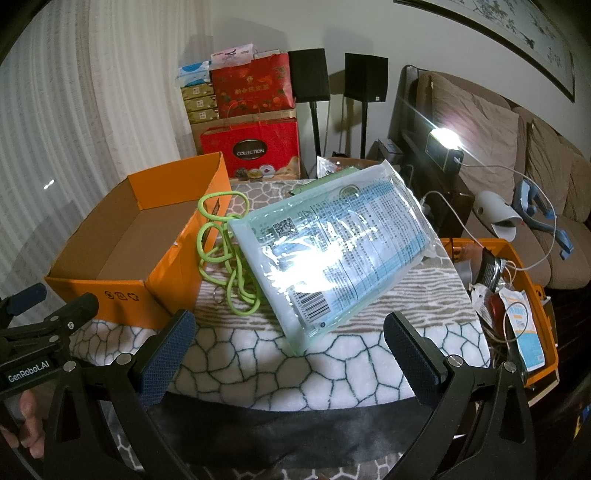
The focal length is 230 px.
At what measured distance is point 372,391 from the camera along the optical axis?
16.2 cm

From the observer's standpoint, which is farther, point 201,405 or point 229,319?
point 229,319

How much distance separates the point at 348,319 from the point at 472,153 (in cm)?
87.8

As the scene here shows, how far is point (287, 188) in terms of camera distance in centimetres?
43.2

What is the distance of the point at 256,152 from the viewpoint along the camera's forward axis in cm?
70.9

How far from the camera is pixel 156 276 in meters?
0.173

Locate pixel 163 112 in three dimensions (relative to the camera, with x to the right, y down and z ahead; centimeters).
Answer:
(-36.5, -37.8, 49.4)

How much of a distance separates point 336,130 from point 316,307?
1.120m

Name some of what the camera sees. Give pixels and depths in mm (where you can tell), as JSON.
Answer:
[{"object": "bright lamp", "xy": [443, 140], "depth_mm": 493}, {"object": "sofa", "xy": [563, 187]}, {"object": "tangled green cord", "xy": [225, 258]}]

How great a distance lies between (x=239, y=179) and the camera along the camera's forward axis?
2.558ft

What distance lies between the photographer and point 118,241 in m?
0.361

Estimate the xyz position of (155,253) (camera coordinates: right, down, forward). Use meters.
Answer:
(-0.223, 0.014, 0.329)

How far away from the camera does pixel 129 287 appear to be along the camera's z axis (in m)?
0.161

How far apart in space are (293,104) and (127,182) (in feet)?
1.950

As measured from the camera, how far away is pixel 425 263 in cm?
27.0

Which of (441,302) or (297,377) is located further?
(441,302)

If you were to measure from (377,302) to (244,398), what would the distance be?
0.565 ft

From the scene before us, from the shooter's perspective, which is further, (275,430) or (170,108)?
(170,108)
